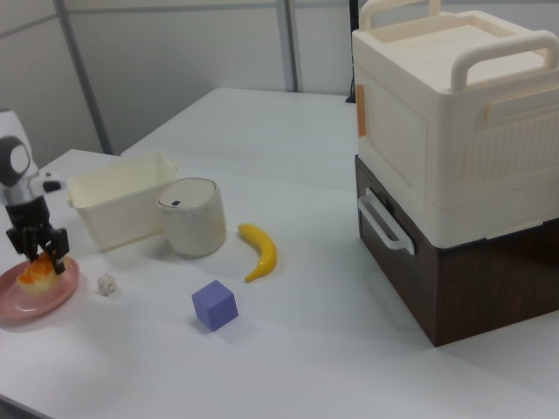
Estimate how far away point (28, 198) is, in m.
1.039
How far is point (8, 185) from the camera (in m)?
0.945
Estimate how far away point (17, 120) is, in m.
1.008
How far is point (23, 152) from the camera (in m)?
0.975
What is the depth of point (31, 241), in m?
1.109
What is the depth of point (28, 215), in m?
1.053
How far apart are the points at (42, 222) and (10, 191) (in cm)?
8.9
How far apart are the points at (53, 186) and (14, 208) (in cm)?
8.6
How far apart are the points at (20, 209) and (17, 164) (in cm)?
13.1
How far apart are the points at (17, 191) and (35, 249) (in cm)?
17.1
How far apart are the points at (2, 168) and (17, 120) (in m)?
0.138
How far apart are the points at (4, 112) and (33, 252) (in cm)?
31.6
